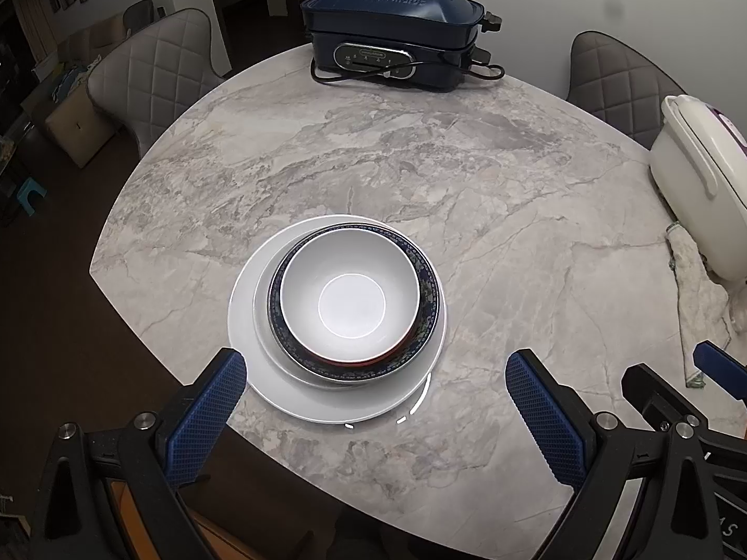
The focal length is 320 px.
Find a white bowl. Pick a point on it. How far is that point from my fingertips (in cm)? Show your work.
Where the fingertips would meet: pixel (375, 345), depth ~ 13.1 cm
White bowl: pixel (349, 295), depth ~ 28.3 cm
Forward = object depth - fingertip depth = 28.3 - 13.1 = 15.2 cm
Right of the fingertips ~ -2.3 cm
Down from the fingertips ~ -0.5 cm
Distance = sqrt(forward**2 + right**2 + down**2) = sqrt(15.2**2 + (-2.3)**2 + (-0.5)**2) = 15.4 cm
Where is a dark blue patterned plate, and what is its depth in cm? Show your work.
Pixel: (393, 361)
Edge pixels: (290, 250), (416, 354)
Apparent span = sqrt((416 - 290)**2 + (354 - 250)**2) = 163 px
Real span ~ 13.5 cm
Depth = focal length * real span / apparent span = 320 * 13.5 / 163 = 26.5 cm
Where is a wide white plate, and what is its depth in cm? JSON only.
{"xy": [288, 394], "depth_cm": 27.4}
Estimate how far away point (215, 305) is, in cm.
33.6
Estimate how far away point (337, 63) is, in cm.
51.7
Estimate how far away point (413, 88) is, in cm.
53.4
